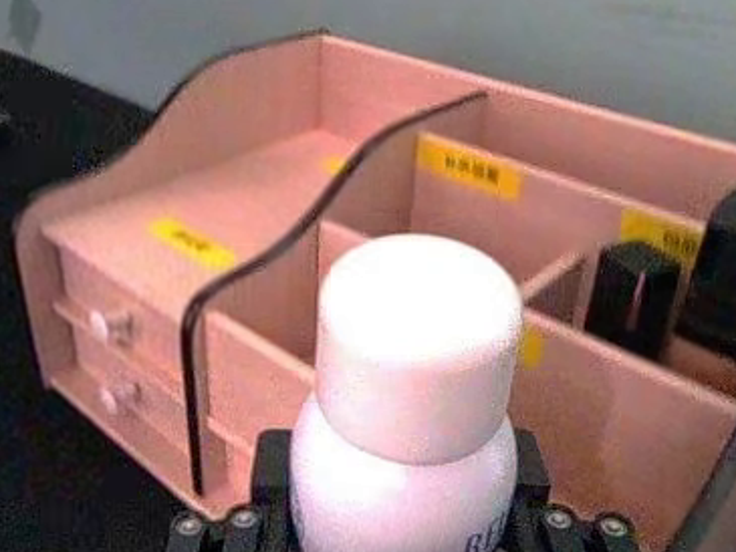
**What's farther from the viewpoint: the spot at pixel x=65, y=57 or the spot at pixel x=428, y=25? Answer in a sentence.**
When the spot at pixel x=65, y=57 and the spot at pixel x=428, y=25 are compared by camera distance, the farther is the spot at pixel x=65, y=57.

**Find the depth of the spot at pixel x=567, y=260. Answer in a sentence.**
In this image, the depth of the spot at pixel x=567, y=260 is roughly 297 millimetres.

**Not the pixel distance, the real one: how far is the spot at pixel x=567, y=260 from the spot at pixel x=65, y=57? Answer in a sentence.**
Measured point to point, the spot at pixel x=567, y=260 and the spot at pixel x=65, y=57 are 670 millimetres apart.

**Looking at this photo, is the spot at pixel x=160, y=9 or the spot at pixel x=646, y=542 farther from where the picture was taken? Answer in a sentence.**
Between the spot at pixel x=160, y=9 and the spot at pixel x=646, y=542, the object deeper in the scene is the spot at pixel x=160, y=9.

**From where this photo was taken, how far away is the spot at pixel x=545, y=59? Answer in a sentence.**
The camera sees the spot at pixel x=545, y=59 at a depth of 449 millimetres.

